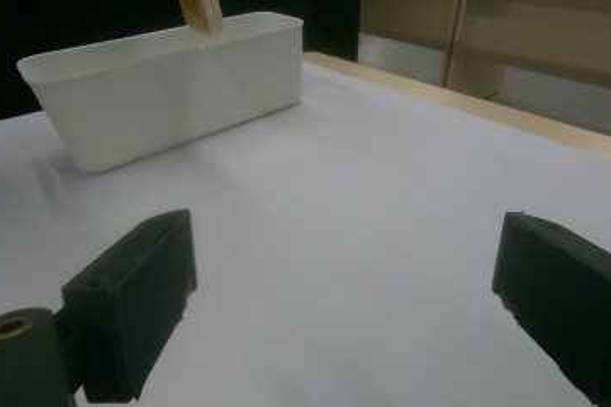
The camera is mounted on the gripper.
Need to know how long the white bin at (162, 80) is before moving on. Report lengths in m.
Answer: Approximately 0.258m.
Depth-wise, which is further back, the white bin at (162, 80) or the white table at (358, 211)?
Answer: The more distant is the white bin.
